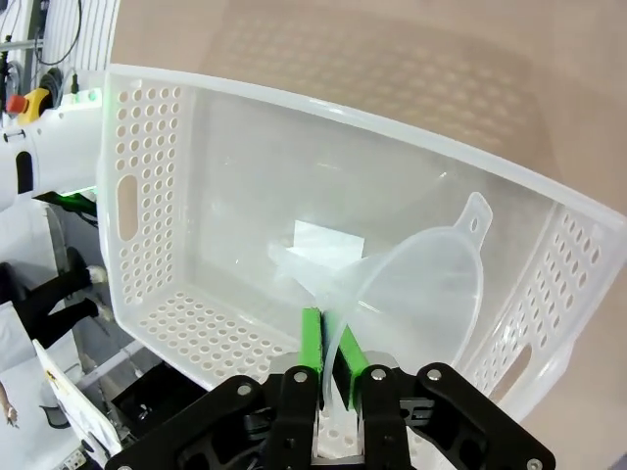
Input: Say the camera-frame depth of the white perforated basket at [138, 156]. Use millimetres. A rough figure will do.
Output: 228
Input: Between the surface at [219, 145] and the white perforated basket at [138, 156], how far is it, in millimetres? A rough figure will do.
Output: 61
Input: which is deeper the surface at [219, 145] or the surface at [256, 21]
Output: surface at [219, 145]
